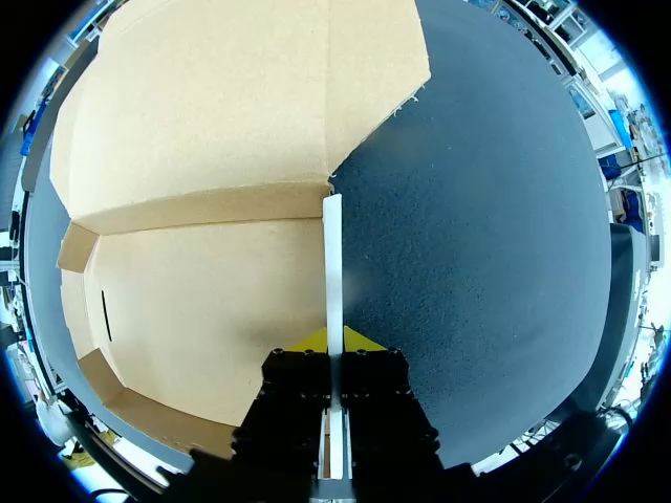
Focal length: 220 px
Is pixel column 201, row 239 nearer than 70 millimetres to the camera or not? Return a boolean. False
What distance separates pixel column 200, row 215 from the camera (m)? Roughly 0.093 metres.
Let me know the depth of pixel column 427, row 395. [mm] That's 112 millimetres.
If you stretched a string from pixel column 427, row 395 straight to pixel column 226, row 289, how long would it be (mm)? Best guess: 137 millimetres.
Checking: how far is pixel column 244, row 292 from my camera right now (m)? Somewhere near 0.106 metres.
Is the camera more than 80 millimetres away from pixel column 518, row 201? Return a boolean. True
